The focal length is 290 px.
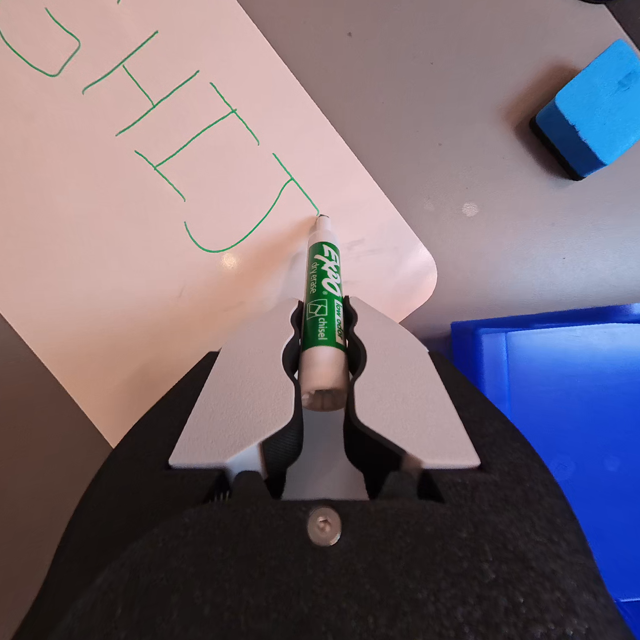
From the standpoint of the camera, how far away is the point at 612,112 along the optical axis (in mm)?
157

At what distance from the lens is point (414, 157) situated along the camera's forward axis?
179mm

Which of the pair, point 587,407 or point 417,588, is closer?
point 417,588

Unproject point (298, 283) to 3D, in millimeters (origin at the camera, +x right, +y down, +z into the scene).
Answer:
(-13, -23, 182)

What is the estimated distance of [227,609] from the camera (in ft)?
0.14

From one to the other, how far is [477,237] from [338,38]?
147 mm

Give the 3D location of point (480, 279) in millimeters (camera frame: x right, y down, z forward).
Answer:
(101, -26, 182)

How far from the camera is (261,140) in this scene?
0.18 meters

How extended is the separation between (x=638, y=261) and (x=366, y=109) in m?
0.19

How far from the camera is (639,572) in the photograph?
18.5cm

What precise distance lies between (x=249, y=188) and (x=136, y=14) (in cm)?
12.0

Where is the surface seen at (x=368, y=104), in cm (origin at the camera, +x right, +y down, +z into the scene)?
(3.0, -13.1, 17.8)

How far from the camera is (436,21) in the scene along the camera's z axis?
0.17 metres

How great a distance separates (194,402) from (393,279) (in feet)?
0.46

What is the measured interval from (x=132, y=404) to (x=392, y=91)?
25.1 cm

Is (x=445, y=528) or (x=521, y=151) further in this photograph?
(x=521, y=151)

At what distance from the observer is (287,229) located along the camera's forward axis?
7.13 inches

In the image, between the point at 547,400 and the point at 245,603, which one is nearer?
the point at 245,603

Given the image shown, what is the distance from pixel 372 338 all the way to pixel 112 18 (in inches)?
9.67

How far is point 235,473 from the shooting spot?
0.208 feet

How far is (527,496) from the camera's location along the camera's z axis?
0.06 m
